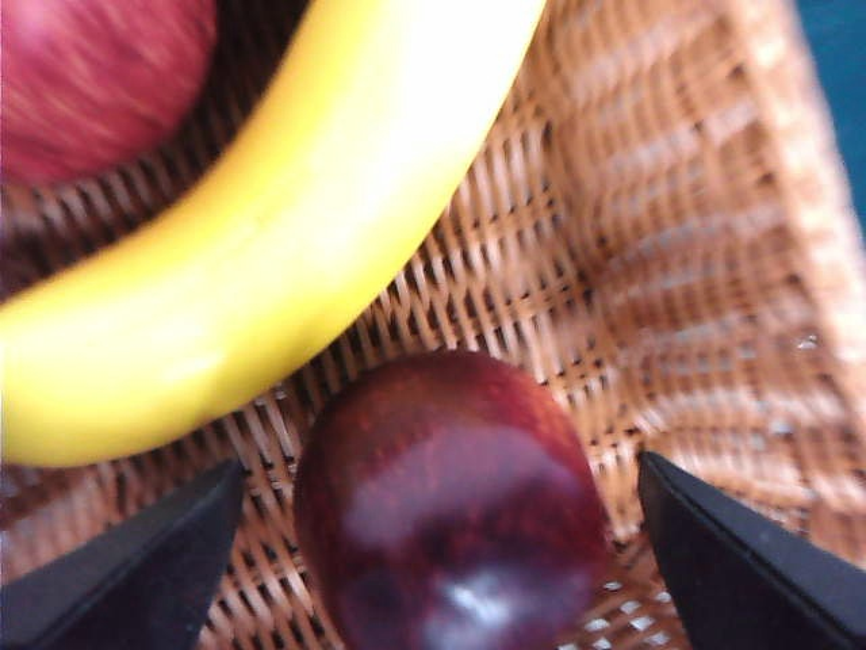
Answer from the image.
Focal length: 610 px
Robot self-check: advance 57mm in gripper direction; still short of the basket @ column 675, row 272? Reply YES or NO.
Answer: NO.
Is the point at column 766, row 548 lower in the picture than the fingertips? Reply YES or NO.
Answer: YES.
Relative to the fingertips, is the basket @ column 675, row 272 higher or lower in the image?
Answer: Higher.
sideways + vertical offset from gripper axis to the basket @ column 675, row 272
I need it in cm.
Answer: Right 5.2cm, up 3.3cm.
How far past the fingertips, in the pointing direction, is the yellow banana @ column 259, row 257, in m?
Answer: ~0.006m.
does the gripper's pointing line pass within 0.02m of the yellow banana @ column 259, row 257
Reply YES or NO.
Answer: NO.
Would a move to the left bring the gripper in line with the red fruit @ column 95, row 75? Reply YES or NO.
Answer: YES.
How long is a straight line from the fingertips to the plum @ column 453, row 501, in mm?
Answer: ~17mm.
